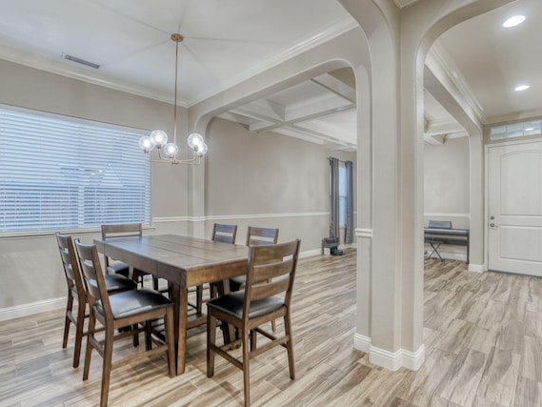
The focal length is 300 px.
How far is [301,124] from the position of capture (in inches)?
216

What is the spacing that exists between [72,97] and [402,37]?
3.52 m

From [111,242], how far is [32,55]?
217cm

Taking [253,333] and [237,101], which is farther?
[237,101]

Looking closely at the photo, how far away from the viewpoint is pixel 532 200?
4689 millimetres

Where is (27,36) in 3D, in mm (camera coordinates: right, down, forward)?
(-2276, -1560, 2867)

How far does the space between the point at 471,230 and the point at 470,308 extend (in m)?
2.37

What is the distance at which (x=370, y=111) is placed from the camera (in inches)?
90.0

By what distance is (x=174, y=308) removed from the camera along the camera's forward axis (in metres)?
2.11

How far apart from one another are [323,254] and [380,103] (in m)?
5.06

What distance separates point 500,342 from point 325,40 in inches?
120

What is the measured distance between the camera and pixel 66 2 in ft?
7.77

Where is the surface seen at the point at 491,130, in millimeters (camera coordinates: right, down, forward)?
(3862, -1286, 5082)

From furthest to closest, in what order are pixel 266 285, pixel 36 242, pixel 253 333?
1. pixel 36 242
2. pixel 253 333
3. pixel 266 285

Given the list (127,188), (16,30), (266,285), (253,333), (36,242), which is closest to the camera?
(266,285)

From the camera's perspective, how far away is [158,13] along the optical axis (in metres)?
2.49

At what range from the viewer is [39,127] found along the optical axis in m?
3.35

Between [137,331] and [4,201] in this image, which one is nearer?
[137,331]

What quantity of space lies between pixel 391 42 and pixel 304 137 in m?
4.37

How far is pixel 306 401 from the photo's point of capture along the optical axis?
1.79m

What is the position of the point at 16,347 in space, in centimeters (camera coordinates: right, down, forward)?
(-209, 119, 253)

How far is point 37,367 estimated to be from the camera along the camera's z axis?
7.29 ft

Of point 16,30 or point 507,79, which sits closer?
point 16,30
